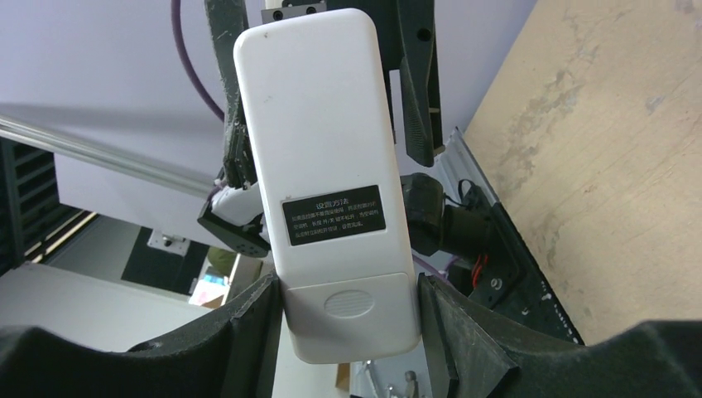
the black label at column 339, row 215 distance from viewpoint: 0.133 m.
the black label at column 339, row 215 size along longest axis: 0.036 m.
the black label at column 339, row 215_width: 0.016 m.
